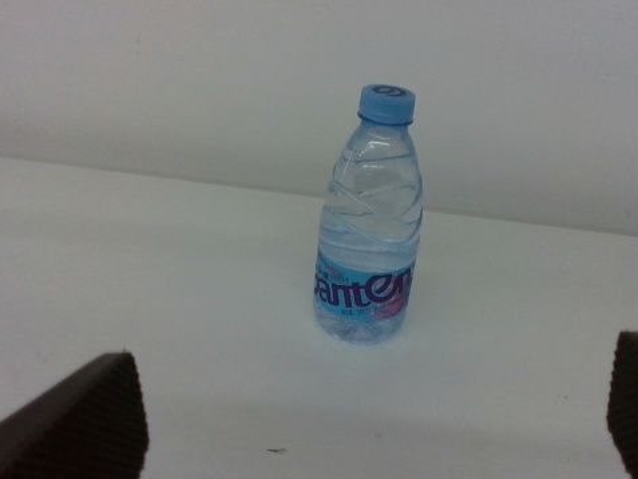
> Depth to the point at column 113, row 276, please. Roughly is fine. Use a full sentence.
The point at column 113, row 276 is at a depth of 45 cm.
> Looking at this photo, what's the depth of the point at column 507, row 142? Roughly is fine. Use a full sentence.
The camera sees the point at column 507, row 142 at a depth of 63 cm.
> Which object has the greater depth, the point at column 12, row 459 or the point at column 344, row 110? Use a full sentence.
Measured from the camera, the farther of the point at column 12, row 459 and the point at column 344, row 110 is the point at column 344, row 110.
